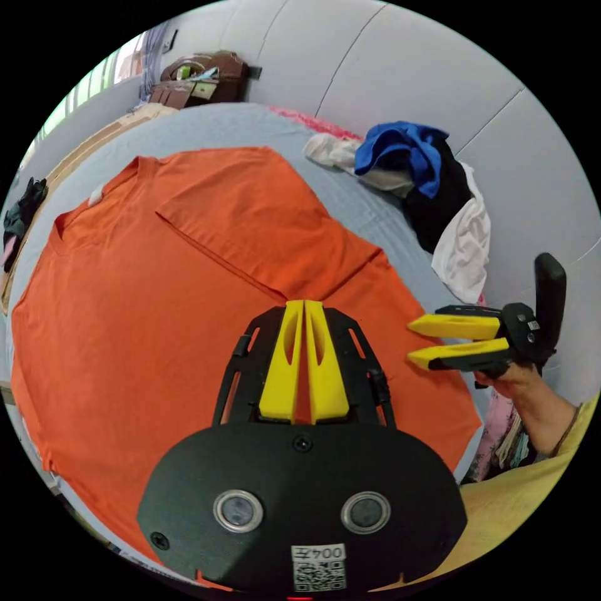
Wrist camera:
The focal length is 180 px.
the point at (226, 310) camera distance ... 160 mm
the point at (435, 253) ↔ the point at (374, 224) distance ... 151 mm
the point at (211, 212) z-depth ... 178 mm
farther object (the point at (435, 253) | the point at (176, 277)) ... the point at (435, 253)
the point at (163, 362) depth ... 129 mm
greater camera distance (the point at (190, 235), the point at (374, 224)) ... the point at (374, 224)
